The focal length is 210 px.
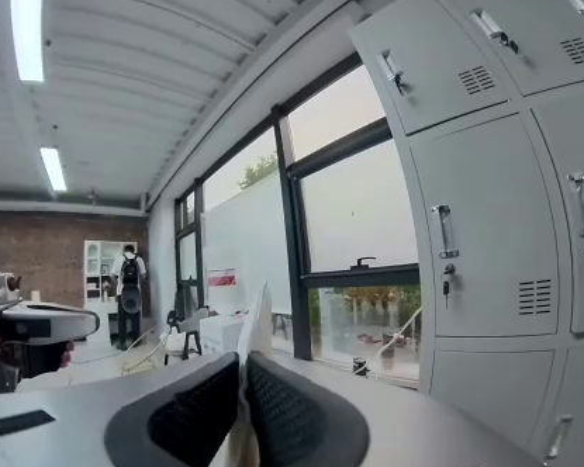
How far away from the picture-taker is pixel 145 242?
3663 mm

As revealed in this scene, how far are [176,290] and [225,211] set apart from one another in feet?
6.301

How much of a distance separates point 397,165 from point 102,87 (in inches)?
101.01

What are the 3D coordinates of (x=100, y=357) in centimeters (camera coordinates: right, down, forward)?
(-266.8, 181.5, 197.9)

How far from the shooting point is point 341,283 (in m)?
1.403

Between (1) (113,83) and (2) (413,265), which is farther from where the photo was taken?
(1) (113,83)

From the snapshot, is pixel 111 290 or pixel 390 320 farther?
pixel 111 290

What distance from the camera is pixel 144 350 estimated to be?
8.290 feet

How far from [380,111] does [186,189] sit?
3092mm

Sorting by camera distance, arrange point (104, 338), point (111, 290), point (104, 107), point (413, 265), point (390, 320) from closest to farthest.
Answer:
point (413, 265)
point (390, 320)
point (104, 107)
point (104, 338)
point (111, 290)

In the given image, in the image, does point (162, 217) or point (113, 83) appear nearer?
point (113, 83)

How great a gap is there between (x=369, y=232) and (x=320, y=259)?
0.407 metres

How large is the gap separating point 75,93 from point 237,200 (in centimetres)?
207.5

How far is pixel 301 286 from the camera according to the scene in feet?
5.282

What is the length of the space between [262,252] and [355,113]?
138.6cm

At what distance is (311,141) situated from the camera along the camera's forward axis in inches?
66.92

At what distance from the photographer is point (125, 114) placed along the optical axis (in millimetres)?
1740

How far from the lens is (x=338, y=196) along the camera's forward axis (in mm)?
1485

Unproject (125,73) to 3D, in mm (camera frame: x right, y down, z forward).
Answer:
(-1399, -1505, 1306)

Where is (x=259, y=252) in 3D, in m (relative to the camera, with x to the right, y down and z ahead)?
(-0.306, 0.182, 2.018)

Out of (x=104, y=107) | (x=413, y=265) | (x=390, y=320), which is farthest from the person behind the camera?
(x=104, y=107)

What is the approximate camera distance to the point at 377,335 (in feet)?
4.256

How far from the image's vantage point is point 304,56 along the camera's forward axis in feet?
4.577
